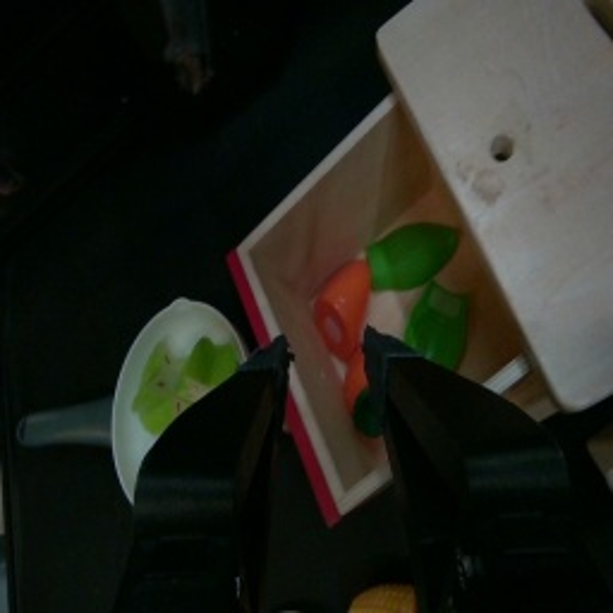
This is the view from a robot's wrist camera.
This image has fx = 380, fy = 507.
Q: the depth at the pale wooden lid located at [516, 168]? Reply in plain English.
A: I'd say 6.2 inches.
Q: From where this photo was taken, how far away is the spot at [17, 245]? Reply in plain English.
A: About 15.9 inches from the camera.
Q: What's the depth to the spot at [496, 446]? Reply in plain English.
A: The camera is 2.9 inches from the spot at [496, 446].
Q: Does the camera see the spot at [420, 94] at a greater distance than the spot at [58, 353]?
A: No.
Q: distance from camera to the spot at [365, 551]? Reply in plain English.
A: 9.2 inches or so.
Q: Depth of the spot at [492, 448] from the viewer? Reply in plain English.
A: I'd estimate 2.9 inches.
